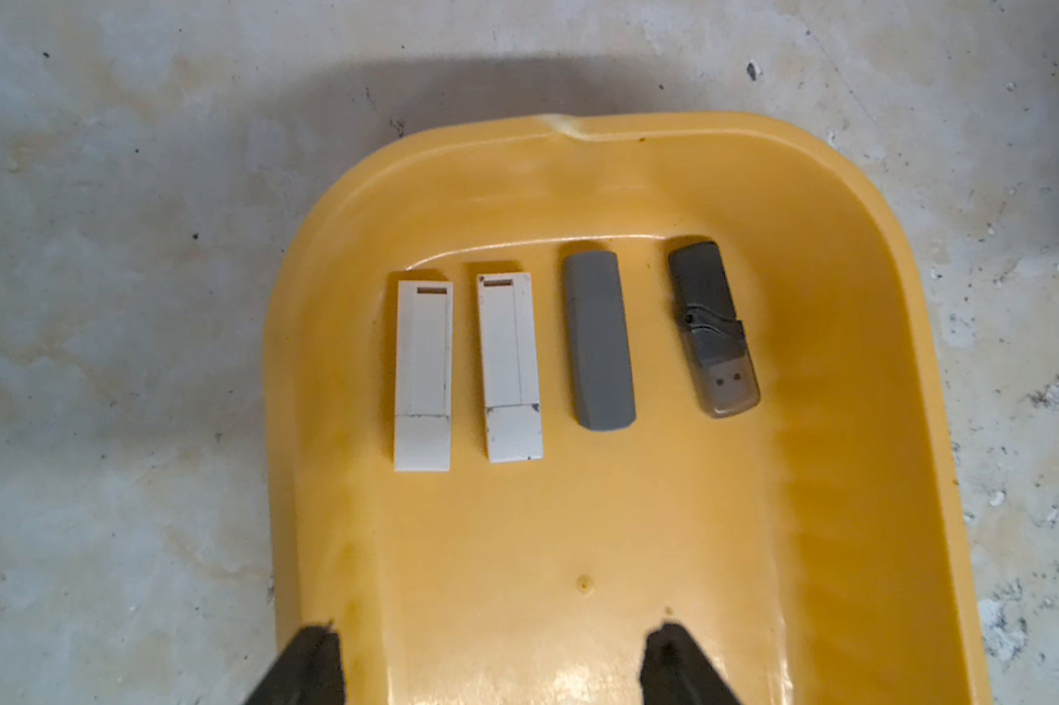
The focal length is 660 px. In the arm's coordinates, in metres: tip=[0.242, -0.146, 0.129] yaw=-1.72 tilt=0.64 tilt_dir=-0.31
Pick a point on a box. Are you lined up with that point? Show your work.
Box: pixel (610, 557)
Spot straight below the gripper: (462, 515)
Offset right in the picture ≈ 0.048 m
Offset up in the picture ≈ -0.013 m
Picture right, in the arm's axes = (cos(yaw), sin(yaw)) = (cos(-1.72), sin(-1.72)) = (-0.149, -0.989)
Picture up, in the arm's axes = (-sin(yaw), cos(yaw)) = (0.989, -0.149)
Move = offset right × picture right + offset up × picture up = 0.048 × (-0.149, -0.989) + (-0.013) × (0.989, -0.149) = (-0.020, -0.046) m
New position = tip + move = (0.242, -0.146) + (-0.020, -0.046) = (0.222, -0.192) m
Length of the move = √((-0.020)² + (-0.046)²) = 0.050 m
Lined up (within 0.02 m)? 0.050 ≥ 0.02, so no
